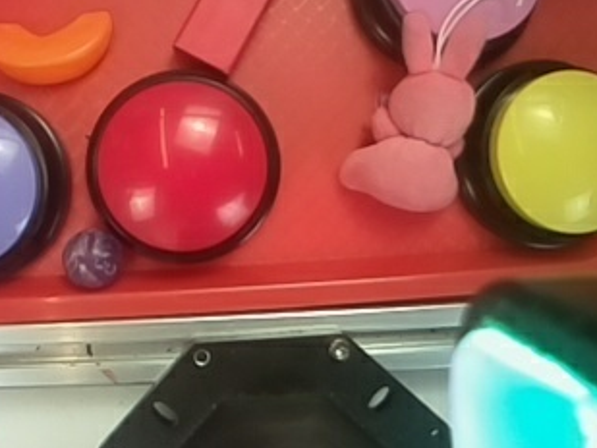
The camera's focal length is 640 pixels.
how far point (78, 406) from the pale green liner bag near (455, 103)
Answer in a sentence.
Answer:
I can't see the pale green liner bag here.
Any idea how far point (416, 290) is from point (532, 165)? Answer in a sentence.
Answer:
From point (416, 290) to point (532, 165) it is 7.4 centimeters.
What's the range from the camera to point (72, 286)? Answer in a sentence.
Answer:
Measured from the camera, point (72, 286) is 28.1 centimeters away.
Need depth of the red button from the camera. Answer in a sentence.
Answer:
The photo places the red button at a depth of 26.0 centimeters.
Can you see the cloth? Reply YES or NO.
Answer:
NO
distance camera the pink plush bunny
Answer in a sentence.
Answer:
The photo places the pink plush bunny at a depth of 27.5 centimeters.
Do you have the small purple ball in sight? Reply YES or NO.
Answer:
YES
